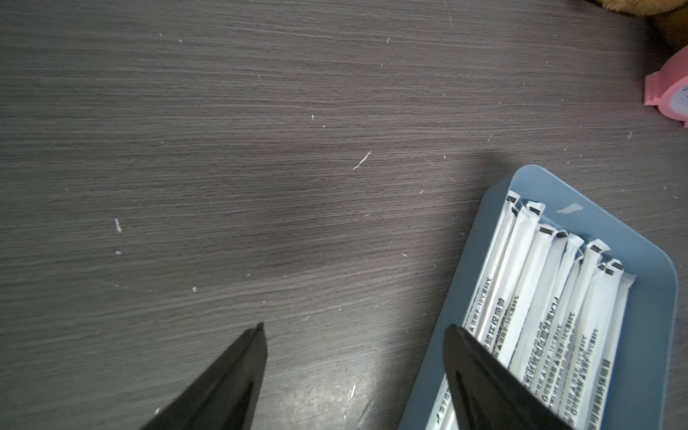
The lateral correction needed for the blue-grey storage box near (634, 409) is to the right.
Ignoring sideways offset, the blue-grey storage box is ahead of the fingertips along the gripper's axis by 44 mm.
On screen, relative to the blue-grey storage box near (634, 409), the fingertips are higher.
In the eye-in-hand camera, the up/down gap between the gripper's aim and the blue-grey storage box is 141 mm down.
